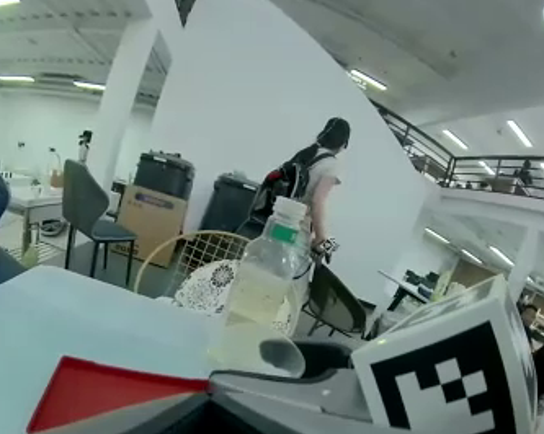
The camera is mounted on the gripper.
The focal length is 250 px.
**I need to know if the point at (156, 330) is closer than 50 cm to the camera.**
yes

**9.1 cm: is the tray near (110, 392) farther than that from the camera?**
yes

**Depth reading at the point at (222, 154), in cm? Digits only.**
293.7

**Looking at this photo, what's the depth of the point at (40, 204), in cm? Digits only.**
121.5

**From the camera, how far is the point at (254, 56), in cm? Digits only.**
295.4

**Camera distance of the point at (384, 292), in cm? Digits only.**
371.2

